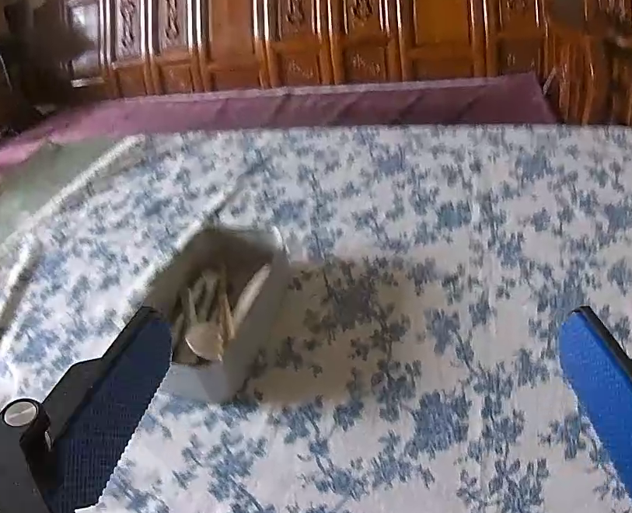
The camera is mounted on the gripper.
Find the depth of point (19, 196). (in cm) 87.9 centimeters
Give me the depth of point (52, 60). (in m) 1.791 meters
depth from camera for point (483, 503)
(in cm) 31.6 centimeters
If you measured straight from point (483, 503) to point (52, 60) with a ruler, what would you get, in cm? 223.3 centimeters
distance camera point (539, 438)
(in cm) 34.7 centimeters
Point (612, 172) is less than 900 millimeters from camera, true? yes
